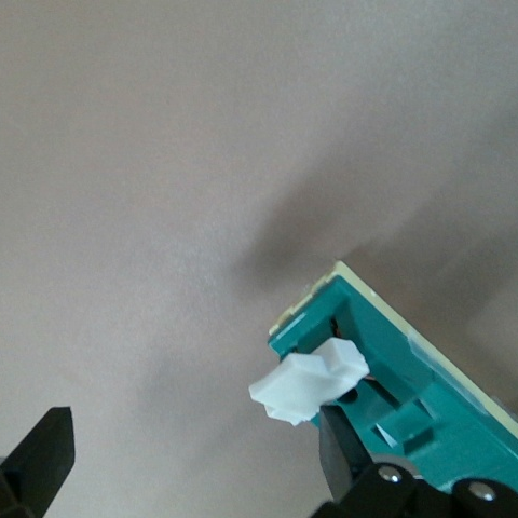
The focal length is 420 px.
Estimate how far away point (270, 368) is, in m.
0.214
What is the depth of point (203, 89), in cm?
18.2
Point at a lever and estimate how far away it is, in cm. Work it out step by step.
Position in the image: (307, 385)
Endpoints: (266, 411), (355, 345)
Size in the image = sqrt((355 - 266)^2 + (411 - 345)^2) = 111 px
Physical size ≈ 4.2 cm
Distance from the camera = focal length * physical size / size in the image = 420 * 4.2 / 111 = 15.9 cm
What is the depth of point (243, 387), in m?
0.223
